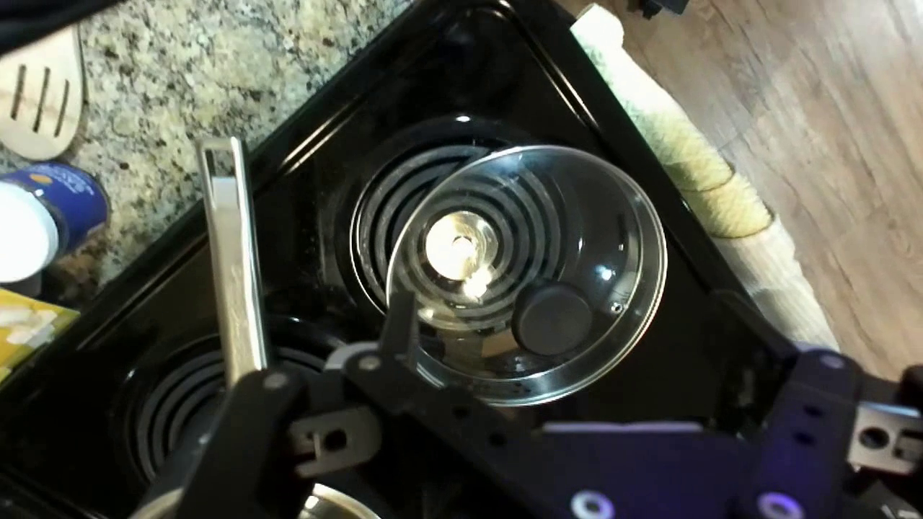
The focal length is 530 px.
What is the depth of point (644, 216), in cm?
38.5
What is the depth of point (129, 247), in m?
0.429
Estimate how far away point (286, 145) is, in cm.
36.0
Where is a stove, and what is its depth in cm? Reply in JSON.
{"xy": [472, 81], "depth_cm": 35.9}
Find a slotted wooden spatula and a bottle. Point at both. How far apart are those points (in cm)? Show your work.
Slotted wooden spatula: pixel (43, 67), depth: about 37.2 cm
Bottle: pixel (53, 197), depth: about 35.6 cm
Difference across the image: about 9.5 cm
Depth difference = 37.2 - 35.6 = 1.6 cm
Total distance = sqrt(difference across the image^2 + depth difference^2) = sqrt(9.5^2 + 1.6^2) = 9.6 cm
